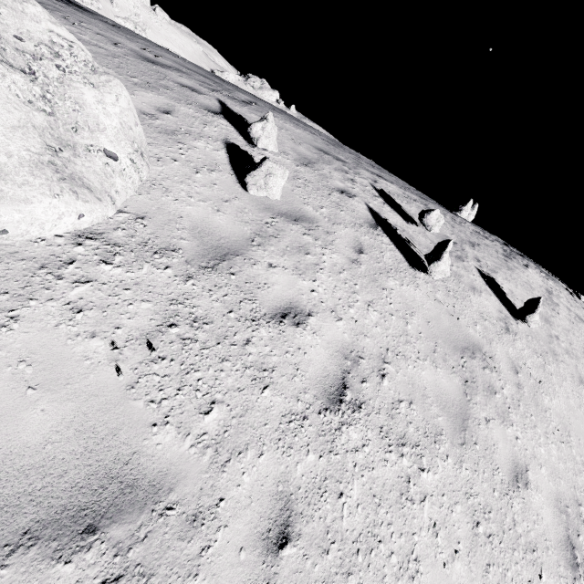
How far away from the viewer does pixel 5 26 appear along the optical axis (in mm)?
2992

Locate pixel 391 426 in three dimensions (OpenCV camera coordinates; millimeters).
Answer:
(1195, 1625, 3525)

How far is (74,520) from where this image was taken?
1835 millimetres

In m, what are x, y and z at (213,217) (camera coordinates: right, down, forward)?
(-1.08, -1.02, 3.99)

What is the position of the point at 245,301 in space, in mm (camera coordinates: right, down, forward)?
(-546, 113, 3459)

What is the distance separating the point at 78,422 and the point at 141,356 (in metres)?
0.63

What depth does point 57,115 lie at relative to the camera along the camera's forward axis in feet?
10.1

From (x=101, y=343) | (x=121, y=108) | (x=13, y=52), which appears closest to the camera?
(x=101, y=343)

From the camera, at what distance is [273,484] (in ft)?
8.27

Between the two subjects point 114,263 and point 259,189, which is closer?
point 114,263

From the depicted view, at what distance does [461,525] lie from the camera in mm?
3266

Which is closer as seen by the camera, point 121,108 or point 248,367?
point 248,367

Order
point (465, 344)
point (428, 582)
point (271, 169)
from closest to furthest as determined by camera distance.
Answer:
point (428, 582), point (271, 169), point (465, 344)

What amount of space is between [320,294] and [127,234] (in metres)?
2.52

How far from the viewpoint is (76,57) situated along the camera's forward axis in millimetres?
3422

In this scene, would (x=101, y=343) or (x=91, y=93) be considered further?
(x=91, y=93)

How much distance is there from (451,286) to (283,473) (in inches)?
229

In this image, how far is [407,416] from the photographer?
12.3 ft

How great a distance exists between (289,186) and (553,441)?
6.69 m

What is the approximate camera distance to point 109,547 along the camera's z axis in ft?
6.07

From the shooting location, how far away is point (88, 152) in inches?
127

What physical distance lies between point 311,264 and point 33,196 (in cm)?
323

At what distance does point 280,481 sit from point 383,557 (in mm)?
1198
